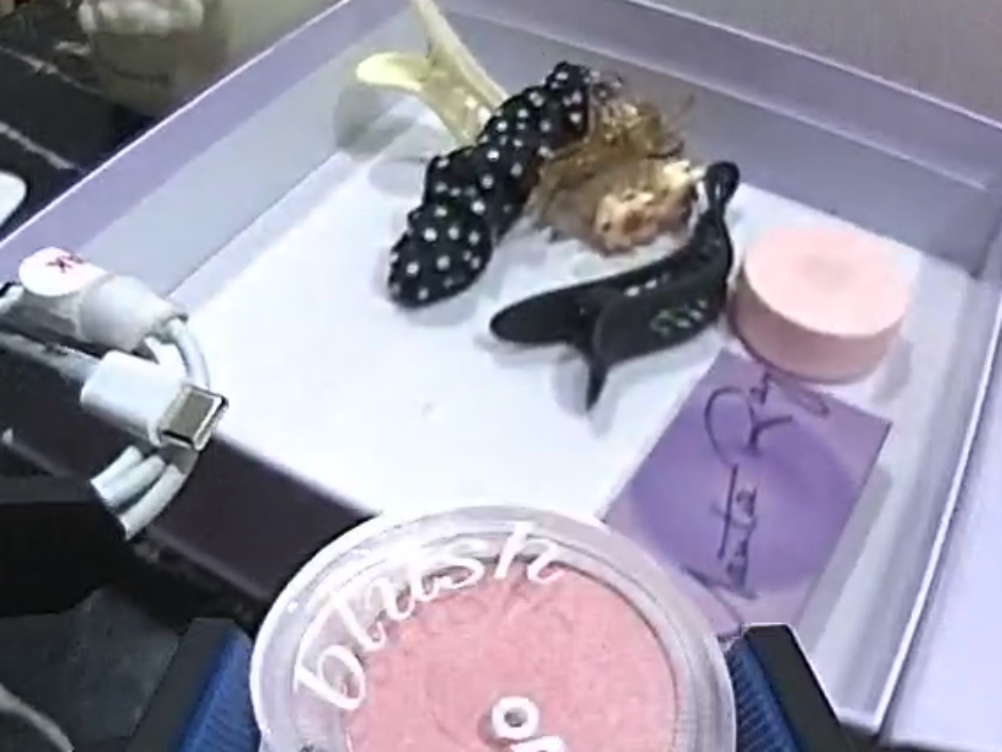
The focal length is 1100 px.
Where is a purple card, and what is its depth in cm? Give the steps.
Location: (745, 495)
Opposite edges: (656, 443), (840, 543)
Span in pixels = √((840 - 656)² + (543 - 443)²) = 209 px
Physical span ≈ 5.0 cm
Distance = focal length × physical span / span in pixels = 1100 × 5.0 / 209 = 26.3 cm
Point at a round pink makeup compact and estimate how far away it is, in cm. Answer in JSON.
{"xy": [499, 696], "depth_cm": 11.6}
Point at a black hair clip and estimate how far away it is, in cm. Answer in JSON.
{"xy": [479, 192], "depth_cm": 31.7}
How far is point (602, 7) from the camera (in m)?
0.357
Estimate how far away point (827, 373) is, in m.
0.297
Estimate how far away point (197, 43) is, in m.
0.338
